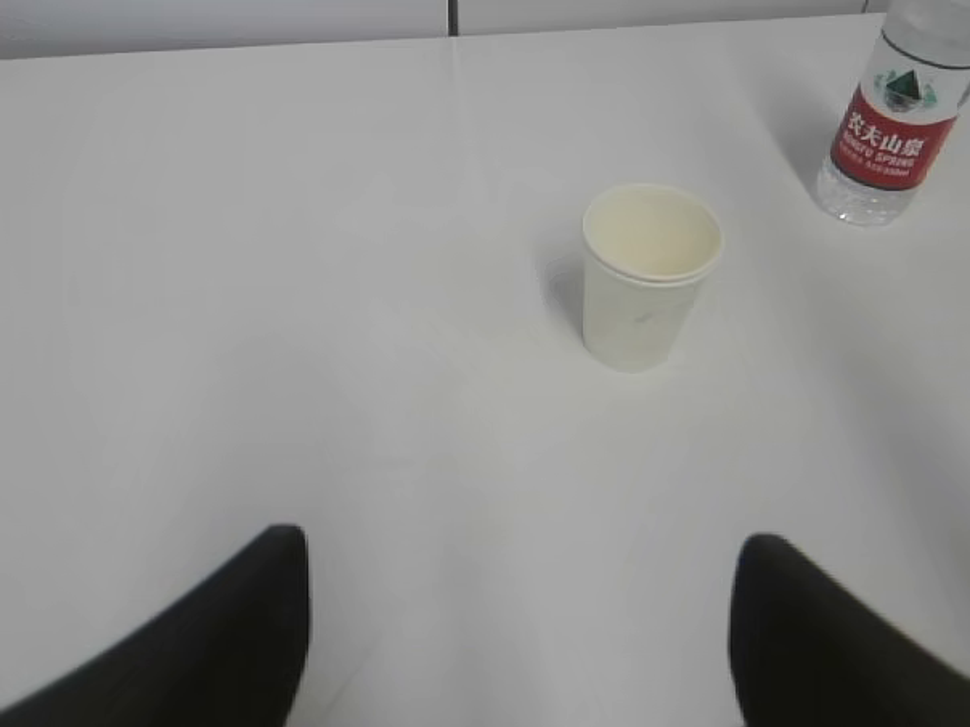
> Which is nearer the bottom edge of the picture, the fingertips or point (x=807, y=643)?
point (x=807, y=643)
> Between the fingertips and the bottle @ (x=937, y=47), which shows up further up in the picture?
the bottle @ (x=937, y=47)
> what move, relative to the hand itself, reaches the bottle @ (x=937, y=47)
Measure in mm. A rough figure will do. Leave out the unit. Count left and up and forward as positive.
[-224, +75, +364]
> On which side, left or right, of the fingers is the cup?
right
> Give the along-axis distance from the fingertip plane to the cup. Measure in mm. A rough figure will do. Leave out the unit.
318
